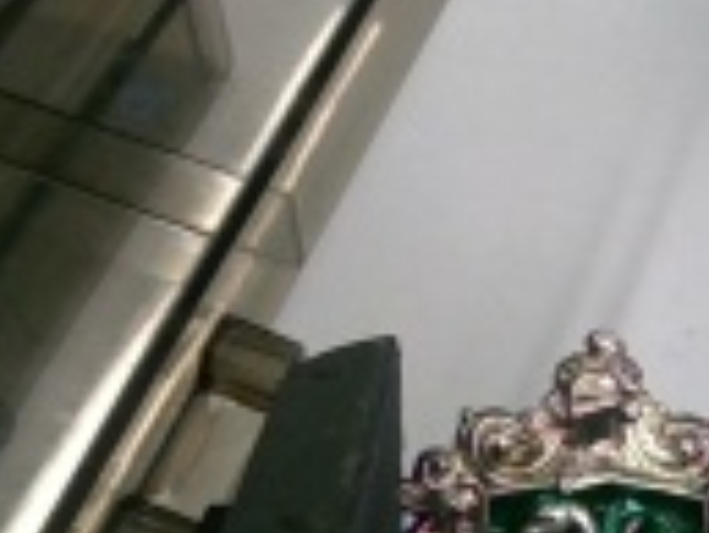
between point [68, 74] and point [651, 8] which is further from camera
point [651, 8]

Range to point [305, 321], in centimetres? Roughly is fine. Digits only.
25

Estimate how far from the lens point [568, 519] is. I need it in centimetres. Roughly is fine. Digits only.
8

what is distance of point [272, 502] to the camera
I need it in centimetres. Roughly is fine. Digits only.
8

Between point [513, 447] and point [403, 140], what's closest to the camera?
point [513, 447]

